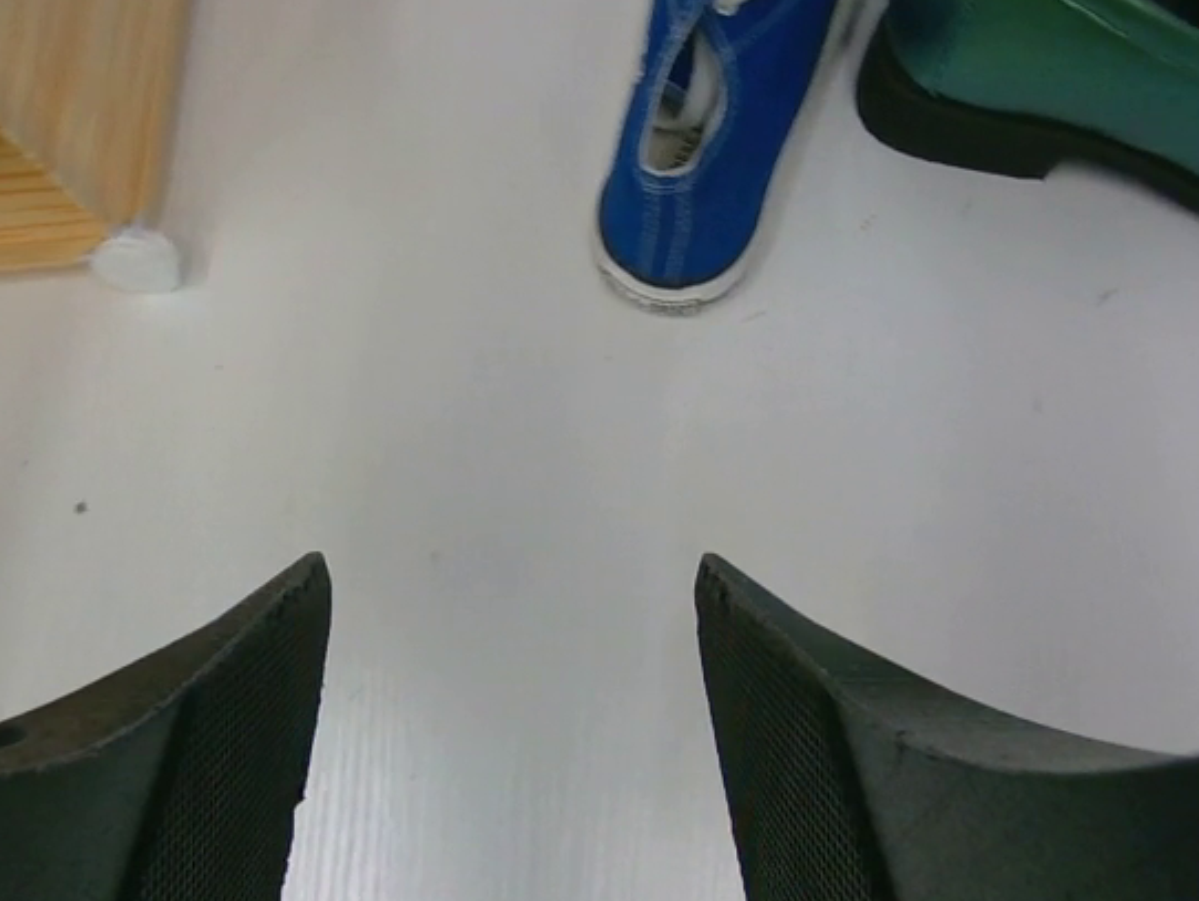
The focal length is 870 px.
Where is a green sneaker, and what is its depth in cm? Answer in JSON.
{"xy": [1034, 45], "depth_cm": 30.2}
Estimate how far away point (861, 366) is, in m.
0.341
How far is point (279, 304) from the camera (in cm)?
38.2
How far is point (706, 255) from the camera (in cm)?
32.4
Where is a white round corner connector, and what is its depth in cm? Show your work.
Pixel: (138, 260)
Edge pixels: (89, 261), (180, 261)
Size in the image = 180 - 89 = 91 px
True size ≈ 3.8 cm
Distance from the camera = focal length · true size / size in the image = 870 · 3.8 / 91 = 36.3 cm
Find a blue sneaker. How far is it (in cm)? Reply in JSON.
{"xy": [748, 9], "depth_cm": 33.5}
